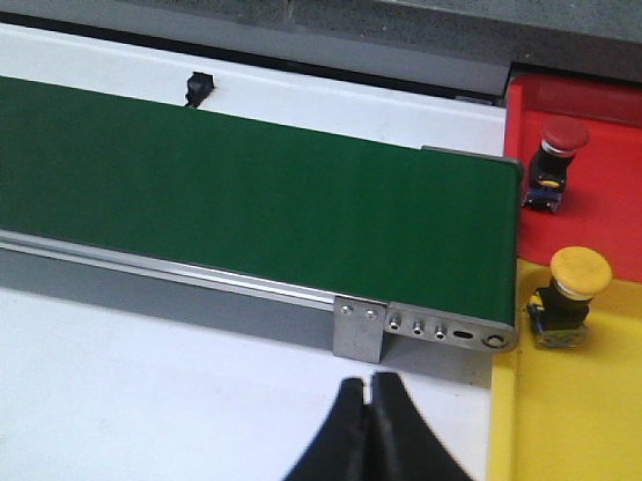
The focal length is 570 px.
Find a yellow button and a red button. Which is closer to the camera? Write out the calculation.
Yellow button: pixel (582, 272), depth ≈ 36.0 cm
Red button: pixel (563, 132), depth ≈ 44.8 cm
Comparison: 36.0 < 44.8
Closer to the camera: yellow button
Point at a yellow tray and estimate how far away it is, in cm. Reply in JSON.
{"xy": [615, 453], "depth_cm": 36.3}
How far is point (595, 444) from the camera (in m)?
0.366
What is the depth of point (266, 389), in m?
0.382
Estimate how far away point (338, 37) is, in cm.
58.0
